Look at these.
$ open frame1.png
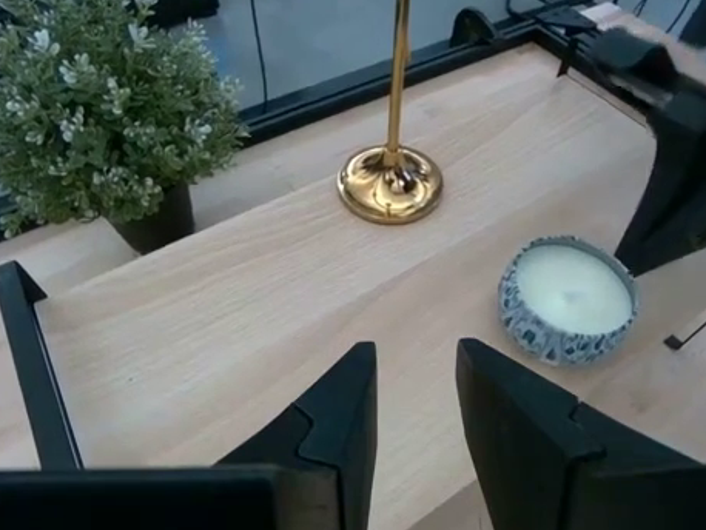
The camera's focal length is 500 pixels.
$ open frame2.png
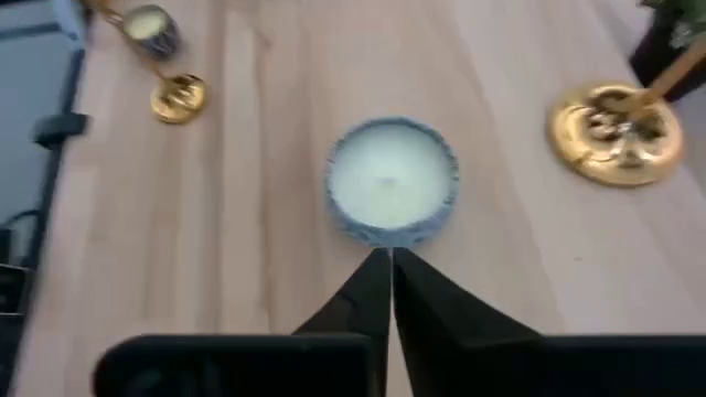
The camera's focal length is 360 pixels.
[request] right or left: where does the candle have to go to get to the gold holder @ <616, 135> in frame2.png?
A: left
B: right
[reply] B
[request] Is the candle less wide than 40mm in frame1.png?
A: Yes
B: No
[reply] B
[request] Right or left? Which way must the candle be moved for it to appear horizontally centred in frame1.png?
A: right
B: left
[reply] B
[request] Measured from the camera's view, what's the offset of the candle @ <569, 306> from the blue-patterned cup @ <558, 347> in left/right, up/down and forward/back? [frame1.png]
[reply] right by 9mm, up by 18mm, forward by 9mm
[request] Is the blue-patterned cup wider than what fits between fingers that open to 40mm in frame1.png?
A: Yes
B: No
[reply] A
